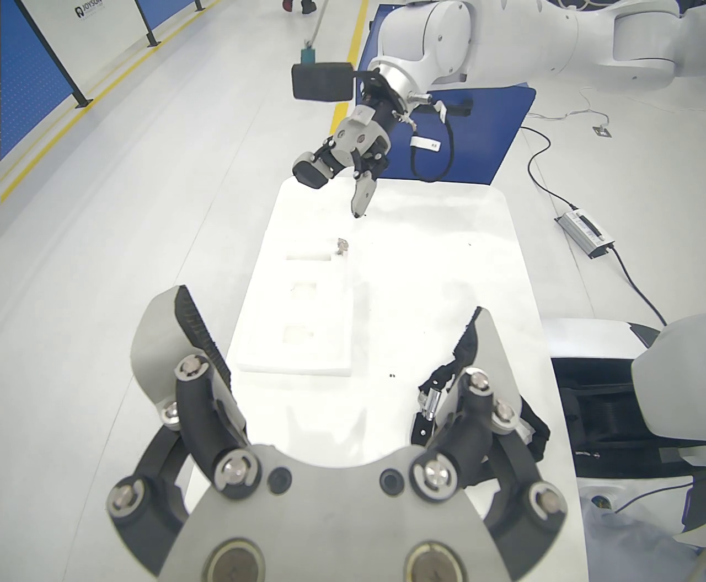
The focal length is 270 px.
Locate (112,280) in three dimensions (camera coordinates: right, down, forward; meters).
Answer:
(-1.173, -0.081, 1.324)

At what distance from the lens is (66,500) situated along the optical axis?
2.825 feet

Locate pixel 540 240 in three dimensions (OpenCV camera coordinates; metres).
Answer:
(1.081, -0.297, 1.364)

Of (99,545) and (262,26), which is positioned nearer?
(99,545)

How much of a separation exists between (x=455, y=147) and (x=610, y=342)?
2.385ft

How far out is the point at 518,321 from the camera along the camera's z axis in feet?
1.67

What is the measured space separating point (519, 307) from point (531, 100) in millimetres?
474

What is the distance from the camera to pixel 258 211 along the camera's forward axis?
1.51 m

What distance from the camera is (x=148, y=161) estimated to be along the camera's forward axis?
1.80 meters

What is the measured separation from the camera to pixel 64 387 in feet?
3.50

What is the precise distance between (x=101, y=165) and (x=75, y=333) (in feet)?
4.53

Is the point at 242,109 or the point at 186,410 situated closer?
the point at 186,410

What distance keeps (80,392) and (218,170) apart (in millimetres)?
1433

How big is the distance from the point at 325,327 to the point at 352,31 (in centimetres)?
392.6

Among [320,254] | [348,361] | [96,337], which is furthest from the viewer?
[96,337]

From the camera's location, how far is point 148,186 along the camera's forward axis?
1.67 meters

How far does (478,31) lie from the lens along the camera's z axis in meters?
0.30

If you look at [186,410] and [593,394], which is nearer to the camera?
[186,410]

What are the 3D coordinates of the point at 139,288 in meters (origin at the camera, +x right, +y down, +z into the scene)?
(-0.998, -0.039, 1.295)

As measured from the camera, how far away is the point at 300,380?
0.46m

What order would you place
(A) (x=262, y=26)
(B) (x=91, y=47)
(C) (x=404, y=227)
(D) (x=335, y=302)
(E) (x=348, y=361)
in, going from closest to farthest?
(E) (x=348, y=361) → (D) (x=335, y=302) → (C) (x=404, y=227) → (B) (x=91, y=47) → (A) (x=262, y=26)

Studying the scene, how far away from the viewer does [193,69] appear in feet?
8.30

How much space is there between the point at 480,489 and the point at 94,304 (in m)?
1.70
